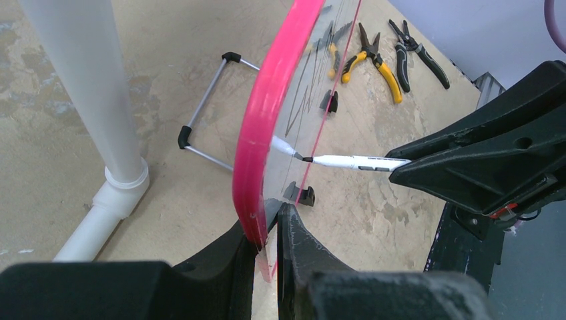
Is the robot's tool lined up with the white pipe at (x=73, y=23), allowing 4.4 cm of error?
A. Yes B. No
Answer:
B
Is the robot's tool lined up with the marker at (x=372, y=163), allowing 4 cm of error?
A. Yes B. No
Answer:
B
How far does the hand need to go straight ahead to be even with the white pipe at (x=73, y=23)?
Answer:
2.3 cm
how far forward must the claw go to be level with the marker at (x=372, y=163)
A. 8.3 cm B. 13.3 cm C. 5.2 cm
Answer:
C
